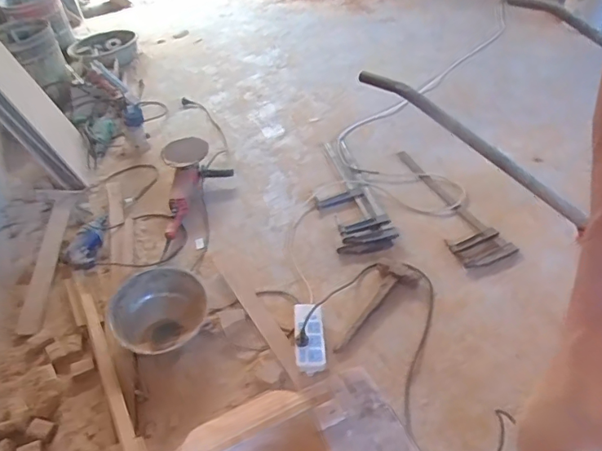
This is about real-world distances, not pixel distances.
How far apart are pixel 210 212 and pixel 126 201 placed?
32.8 cm

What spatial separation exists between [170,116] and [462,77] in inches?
51.39

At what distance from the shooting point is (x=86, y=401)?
4.243ft

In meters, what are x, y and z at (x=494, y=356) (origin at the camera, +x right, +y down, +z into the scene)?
(0.502, 0.340, 1.306)

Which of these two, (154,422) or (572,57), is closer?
(154,422)

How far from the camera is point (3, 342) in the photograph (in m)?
1.37

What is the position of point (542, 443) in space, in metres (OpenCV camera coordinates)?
(0.138, 0.125, 0.291)

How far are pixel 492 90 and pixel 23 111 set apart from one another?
1847 mm

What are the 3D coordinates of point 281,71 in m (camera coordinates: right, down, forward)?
(-0.100, -0.773, 2.448)

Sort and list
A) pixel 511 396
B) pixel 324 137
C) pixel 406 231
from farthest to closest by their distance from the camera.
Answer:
1. pixel 324 137
2. pixel 406 231
3. pixel 511 396

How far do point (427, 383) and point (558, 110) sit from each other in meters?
1.32

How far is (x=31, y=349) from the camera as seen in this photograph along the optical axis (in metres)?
1.40

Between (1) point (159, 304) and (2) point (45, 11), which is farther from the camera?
(2) point (45, 11)

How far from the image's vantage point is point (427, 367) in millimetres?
1301

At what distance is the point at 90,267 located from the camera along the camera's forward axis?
155.5 cm

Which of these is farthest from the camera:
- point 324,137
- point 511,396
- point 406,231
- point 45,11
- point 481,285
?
point 45,11

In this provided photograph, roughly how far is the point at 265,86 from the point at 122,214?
100.1 centimetres

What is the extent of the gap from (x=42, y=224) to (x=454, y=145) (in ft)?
5.00

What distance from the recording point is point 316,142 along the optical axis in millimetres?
1996

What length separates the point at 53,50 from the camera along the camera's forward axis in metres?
2.01

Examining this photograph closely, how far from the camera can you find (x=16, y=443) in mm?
1178

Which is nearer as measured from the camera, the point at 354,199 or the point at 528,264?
the point at 528,264

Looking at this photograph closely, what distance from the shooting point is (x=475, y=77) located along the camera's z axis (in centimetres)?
215.7
